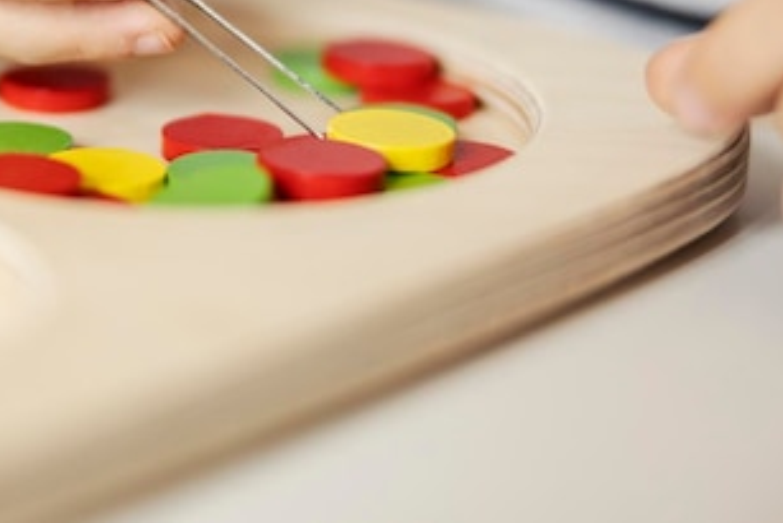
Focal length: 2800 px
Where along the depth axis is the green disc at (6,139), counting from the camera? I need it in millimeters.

512 millimeters

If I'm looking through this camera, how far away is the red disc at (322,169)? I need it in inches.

19.2 inches

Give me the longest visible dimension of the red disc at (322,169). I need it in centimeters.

2.2 centimeters

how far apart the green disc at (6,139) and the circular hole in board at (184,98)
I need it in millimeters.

50 millimeters

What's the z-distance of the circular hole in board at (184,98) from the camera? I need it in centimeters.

54.8 centimeters

